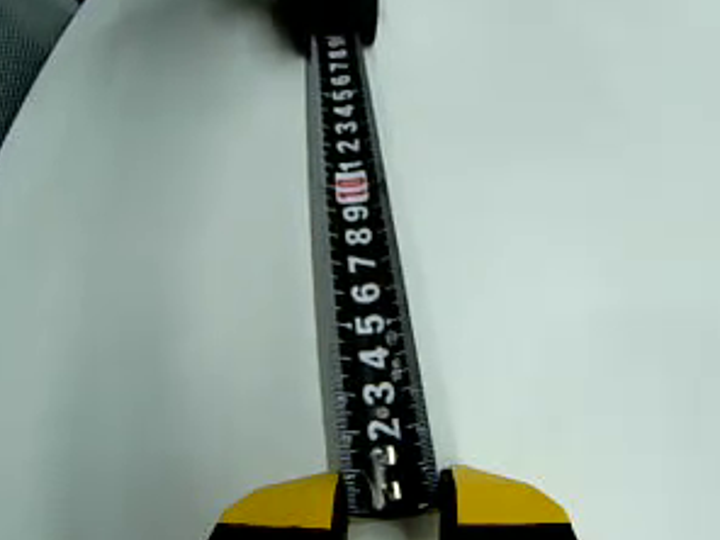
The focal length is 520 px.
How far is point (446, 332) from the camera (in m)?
0.144
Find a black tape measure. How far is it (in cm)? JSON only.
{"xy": [385, 463], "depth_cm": 11.7}
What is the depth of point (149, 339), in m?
0.147
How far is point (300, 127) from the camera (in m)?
0.196
